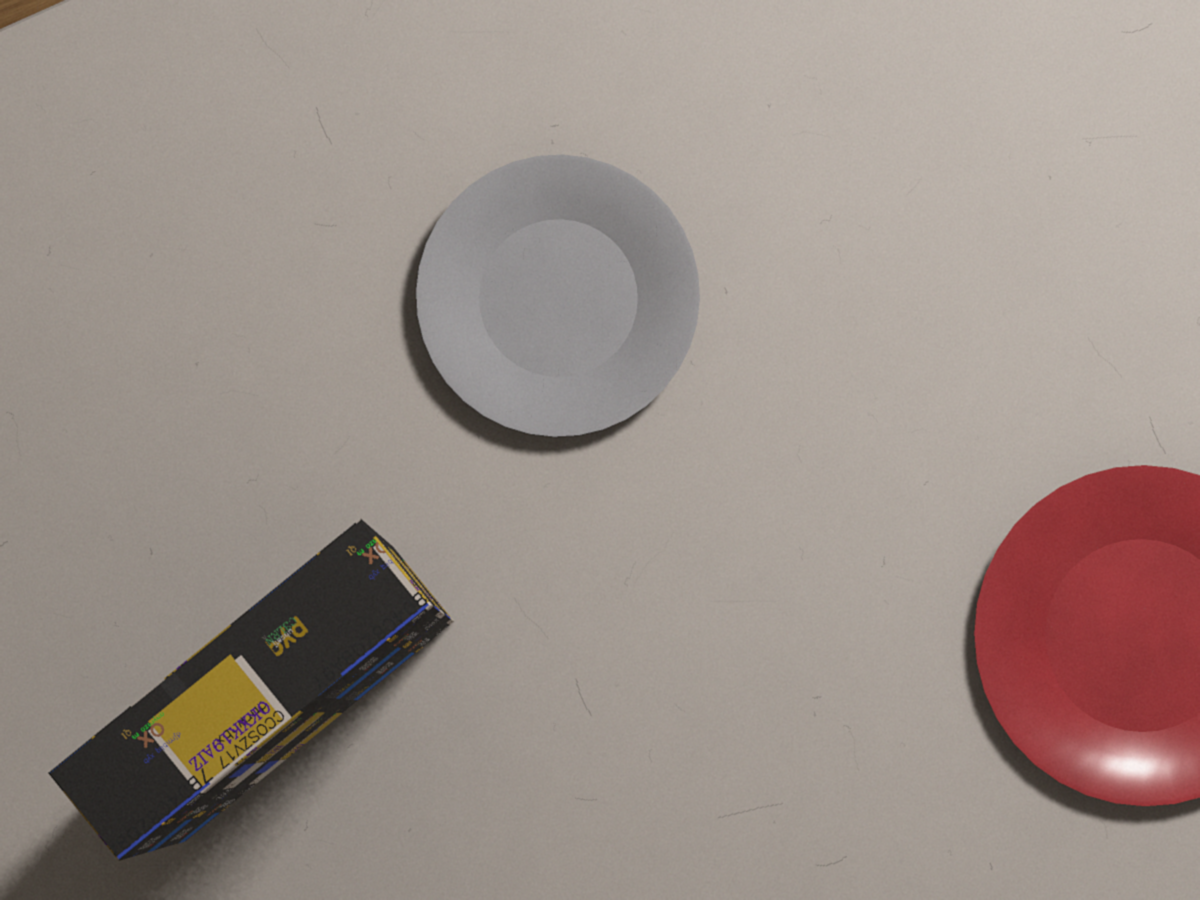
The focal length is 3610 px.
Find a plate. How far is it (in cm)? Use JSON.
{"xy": [558, 295], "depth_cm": 206.8}
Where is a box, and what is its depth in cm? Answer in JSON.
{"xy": [252, 695], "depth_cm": 176.4}
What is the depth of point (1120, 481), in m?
2.049
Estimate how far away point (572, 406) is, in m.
2.054
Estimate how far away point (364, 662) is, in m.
1.784
